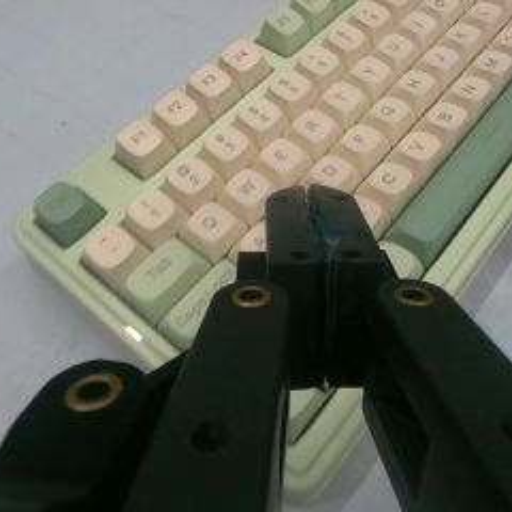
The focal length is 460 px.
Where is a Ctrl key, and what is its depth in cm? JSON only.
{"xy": [69, 212], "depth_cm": 15.9}
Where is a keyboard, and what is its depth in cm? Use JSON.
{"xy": [408, 101], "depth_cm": 18.4}
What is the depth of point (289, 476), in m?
0.126
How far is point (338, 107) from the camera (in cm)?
18.1
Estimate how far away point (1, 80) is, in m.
0.265
